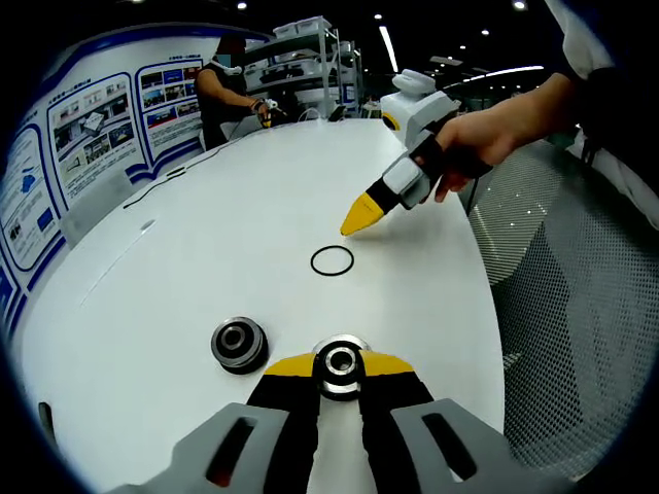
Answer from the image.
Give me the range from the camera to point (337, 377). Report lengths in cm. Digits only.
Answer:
11.2
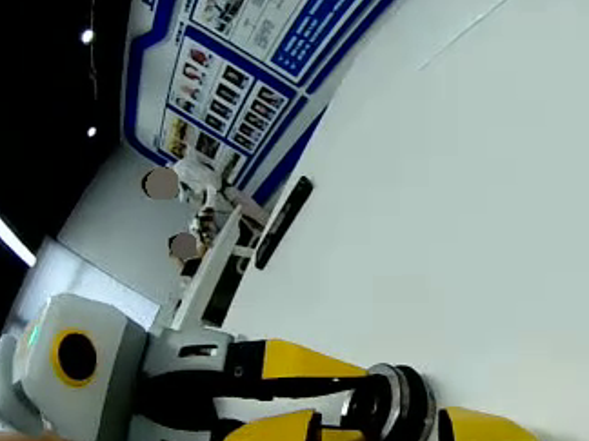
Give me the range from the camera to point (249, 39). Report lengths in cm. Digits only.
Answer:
253.2
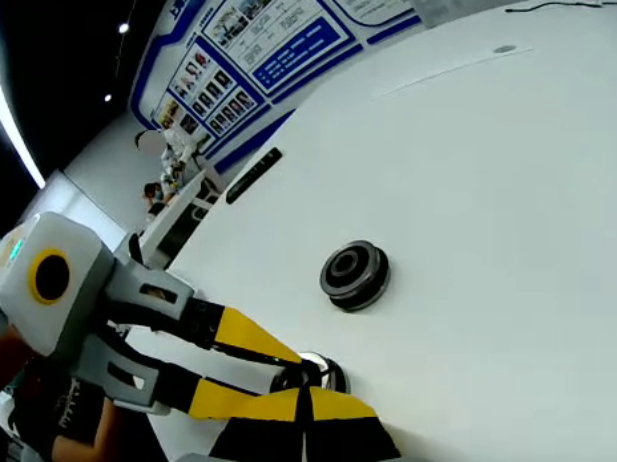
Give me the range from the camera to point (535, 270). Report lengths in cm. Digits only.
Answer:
10.3
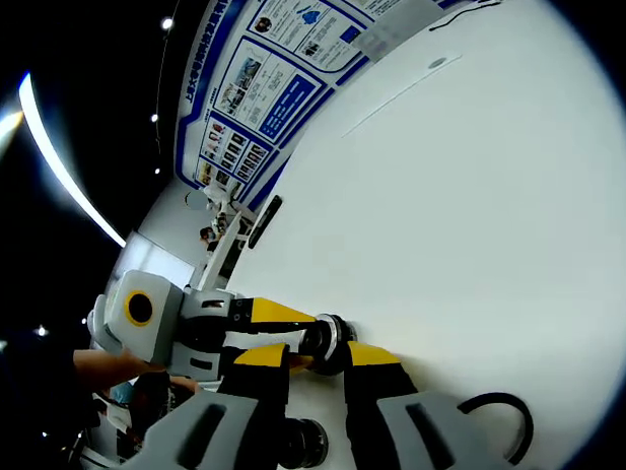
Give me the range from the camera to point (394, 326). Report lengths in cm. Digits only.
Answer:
11.2
